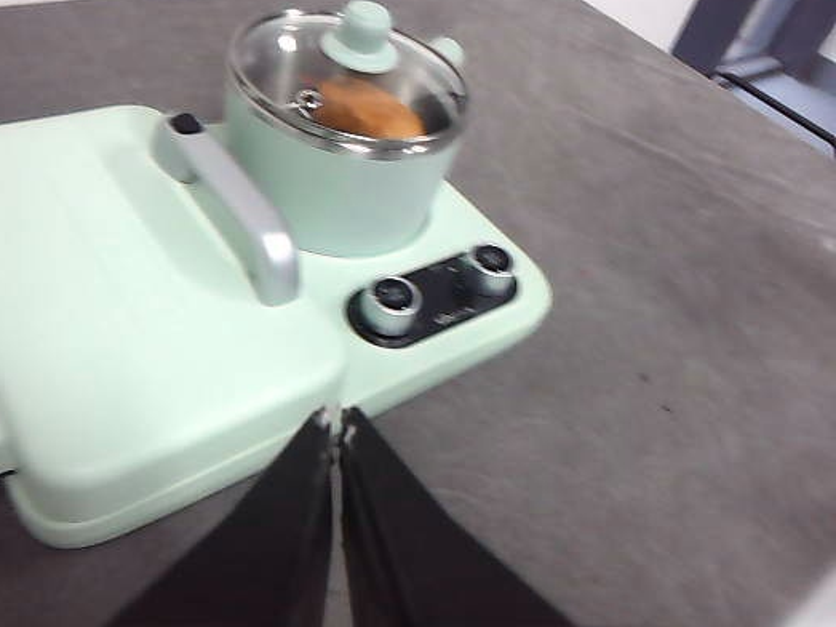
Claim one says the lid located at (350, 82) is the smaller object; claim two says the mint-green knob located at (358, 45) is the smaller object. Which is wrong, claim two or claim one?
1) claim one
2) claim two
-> 1
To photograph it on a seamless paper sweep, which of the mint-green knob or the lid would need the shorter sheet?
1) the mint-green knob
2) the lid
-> 1
